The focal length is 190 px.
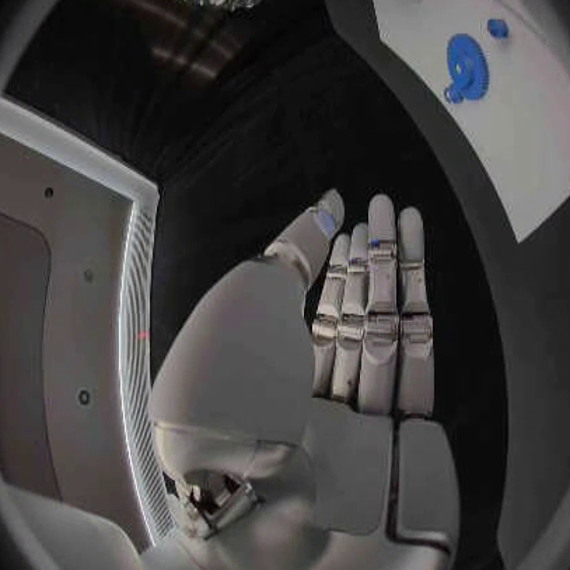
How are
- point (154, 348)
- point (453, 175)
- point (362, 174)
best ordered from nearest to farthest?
1. point (453, 175)
2. point (362, 174)
3. point (154, 348)

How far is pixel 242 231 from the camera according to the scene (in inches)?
35.51

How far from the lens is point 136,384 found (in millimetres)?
1181

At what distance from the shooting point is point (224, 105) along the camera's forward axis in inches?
44.71

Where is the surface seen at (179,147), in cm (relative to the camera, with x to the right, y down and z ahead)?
(-90.8, -94.5, 133.8)

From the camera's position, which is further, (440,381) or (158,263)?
(158,263)

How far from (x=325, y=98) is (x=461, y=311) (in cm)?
91.2

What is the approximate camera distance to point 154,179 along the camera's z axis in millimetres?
1535

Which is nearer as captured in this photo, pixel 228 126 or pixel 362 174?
pixel 362 174

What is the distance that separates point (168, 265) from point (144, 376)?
770 millimetres

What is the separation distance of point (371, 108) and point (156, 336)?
71.23 inches

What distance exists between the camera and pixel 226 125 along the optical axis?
110.1 cm

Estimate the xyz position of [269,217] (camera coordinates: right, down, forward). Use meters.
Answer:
(-0.070, -0.242, 0.829)

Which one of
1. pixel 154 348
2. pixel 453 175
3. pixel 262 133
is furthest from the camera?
pixel 154 348

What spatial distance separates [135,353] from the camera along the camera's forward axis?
1221mm

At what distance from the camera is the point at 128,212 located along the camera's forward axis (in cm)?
128.7

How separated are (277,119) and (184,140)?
3.105 feet

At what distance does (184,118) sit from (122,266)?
1.06 metres

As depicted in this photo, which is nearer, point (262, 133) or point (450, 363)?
point (450, 363)

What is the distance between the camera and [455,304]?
1.442 feet

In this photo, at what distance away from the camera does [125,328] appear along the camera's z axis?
1189 millimetres

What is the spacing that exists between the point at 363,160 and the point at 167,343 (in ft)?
4.79

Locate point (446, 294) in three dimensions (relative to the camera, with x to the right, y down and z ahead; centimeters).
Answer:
(49.8, 2.3, 46.0)
